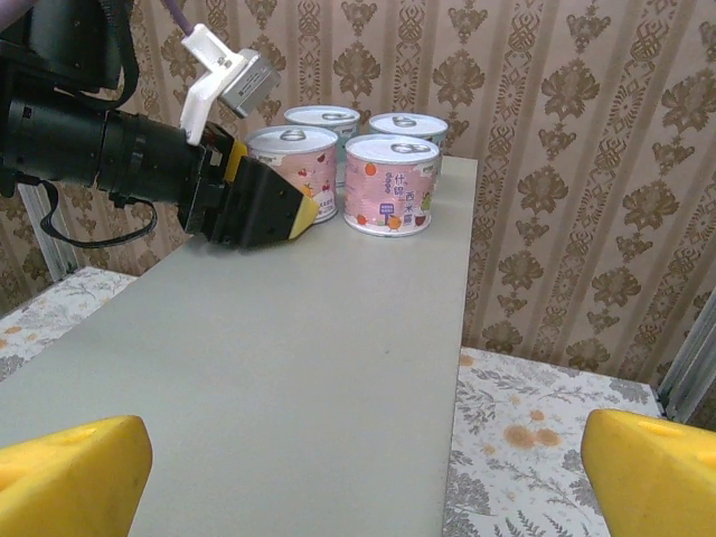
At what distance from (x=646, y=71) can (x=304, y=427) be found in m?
0.582

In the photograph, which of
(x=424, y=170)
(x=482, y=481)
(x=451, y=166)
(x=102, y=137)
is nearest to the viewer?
(x=102, y=137)

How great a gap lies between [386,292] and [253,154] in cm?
15.1

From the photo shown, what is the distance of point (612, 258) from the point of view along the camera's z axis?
0.643m

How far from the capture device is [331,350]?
0.233 metres

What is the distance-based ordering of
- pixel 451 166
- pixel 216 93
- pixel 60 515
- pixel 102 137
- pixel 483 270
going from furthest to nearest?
pixel 483 270
pixel 451 166
pixel 216 93
pixel 102 137
pixel 60 515

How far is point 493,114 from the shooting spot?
0.591m

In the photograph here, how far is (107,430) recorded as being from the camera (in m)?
0.082

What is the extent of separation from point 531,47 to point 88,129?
51.1 centimetres

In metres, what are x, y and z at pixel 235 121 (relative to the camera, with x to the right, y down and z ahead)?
(-0.202, -0.236, 0.699)

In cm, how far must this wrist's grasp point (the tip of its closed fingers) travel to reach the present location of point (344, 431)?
10.3

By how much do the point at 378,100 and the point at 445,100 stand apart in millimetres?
95

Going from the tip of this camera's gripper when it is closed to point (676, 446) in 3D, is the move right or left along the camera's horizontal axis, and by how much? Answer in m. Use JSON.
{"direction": "right", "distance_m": 0.051}

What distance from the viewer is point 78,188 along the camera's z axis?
0.855 m

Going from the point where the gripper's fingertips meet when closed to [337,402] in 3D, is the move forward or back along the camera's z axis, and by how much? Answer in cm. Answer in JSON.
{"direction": "forward", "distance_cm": 11.0}

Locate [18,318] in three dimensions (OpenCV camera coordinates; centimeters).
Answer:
(-61.5, 9.0, 77.5)

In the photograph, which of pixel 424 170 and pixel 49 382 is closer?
pixel 49 382

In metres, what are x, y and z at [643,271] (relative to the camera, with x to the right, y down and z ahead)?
(0.418, 0.005, 0.640)

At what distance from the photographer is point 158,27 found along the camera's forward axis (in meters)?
0.655

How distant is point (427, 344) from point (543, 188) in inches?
18.39

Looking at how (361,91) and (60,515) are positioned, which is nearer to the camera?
(60,515)

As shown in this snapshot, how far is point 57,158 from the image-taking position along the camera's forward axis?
24.1 cm

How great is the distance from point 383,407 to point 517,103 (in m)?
0.509

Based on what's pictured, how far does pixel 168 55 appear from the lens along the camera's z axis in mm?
673

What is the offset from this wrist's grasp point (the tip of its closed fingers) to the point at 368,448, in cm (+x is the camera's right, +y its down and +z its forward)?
(0.2, 4.0, 8.9)

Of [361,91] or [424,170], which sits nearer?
[424,170]

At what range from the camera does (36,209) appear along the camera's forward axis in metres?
0.869
